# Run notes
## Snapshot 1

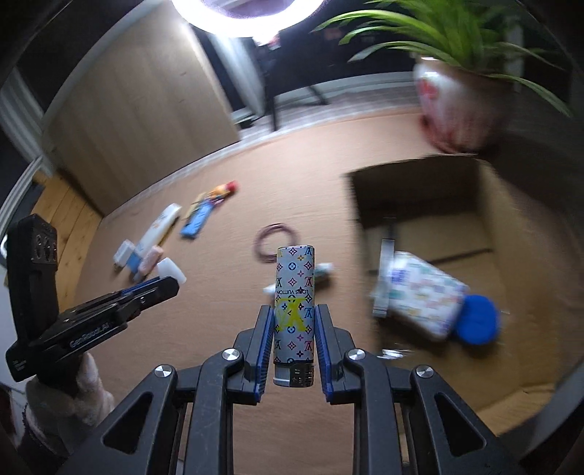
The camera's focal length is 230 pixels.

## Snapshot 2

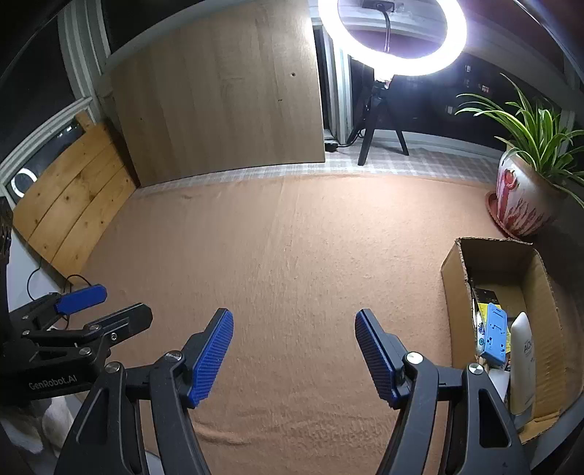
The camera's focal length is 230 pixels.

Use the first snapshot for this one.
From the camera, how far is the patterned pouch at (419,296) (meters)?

0.166 meters

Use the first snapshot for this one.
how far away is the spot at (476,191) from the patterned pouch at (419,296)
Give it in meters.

0.157 meters

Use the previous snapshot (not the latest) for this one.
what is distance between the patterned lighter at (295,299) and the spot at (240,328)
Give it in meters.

0.150 meters

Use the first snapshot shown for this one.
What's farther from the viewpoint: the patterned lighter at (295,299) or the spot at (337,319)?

The spot at (337,319)

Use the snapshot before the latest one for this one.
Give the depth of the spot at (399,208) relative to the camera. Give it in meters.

0.241 meters

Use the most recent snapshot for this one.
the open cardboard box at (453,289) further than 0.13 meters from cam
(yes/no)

Yes

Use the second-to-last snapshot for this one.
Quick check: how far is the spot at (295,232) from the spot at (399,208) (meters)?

0.131 meters

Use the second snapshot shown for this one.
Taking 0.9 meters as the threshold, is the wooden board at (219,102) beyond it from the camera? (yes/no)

No

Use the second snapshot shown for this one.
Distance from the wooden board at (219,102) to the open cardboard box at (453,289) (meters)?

0.555 meters

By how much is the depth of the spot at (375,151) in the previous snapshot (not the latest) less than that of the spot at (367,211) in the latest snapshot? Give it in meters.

0.052 meters

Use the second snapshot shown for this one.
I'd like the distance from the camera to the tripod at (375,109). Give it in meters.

0.379 meters

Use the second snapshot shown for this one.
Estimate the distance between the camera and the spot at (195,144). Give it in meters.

0.475 meters

